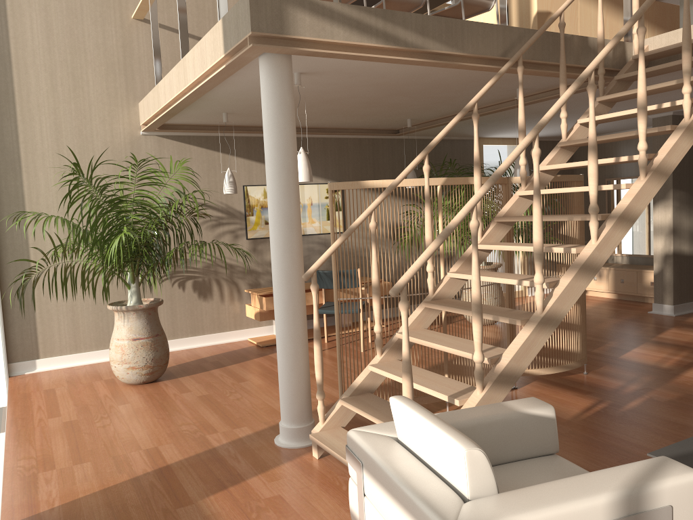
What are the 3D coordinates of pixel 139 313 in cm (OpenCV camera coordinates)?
(-182, 47, 526)

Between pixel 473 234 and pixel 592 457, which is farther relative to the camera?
pixel 592 457

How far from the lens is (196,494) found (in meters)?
3.17

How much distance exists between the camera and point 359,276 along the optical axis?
616cm

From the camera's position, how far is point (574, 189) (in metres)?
3.75

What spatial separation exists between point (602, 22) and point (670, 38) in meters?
0.58

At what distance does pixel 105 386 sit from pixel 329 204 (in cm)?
288

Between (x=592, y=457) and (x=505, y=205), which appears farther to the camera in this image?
(x=505, y=205)

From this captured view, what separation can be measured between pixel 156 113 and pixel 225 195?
140 centimetres

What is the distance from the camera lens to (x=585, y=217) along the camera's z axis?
3441mm

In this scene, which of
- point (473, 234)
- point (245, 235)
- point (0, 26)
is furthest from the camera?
point (245, 235)

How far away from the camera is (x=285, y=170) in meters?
3.63

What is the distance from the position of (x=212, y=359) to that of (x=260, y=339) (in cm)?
84

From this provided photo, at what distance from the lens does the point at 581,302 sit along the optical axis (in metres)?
4.85

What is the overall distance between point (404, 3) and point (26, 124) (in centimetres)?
382

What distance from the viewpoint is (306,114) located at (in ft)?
20.7

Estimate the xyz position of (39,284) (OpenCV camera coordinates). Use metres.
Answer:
(-3.08, 0.25, 6.02)

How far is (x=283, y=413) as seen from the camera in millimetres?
3787

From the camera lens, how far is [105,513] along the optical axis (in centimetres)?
301

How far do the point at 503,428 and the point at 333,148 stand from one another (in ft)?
18.2

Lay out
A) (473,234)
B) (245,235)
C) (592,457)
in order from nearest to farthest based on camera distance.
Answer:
1. (473,234)
2. (592,457)
3. (245,235)

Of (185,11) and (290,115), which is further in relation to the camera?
(185,11)

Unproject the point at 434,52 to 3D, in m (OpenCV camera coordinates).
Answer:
(0.58, -1.38, 3.98)
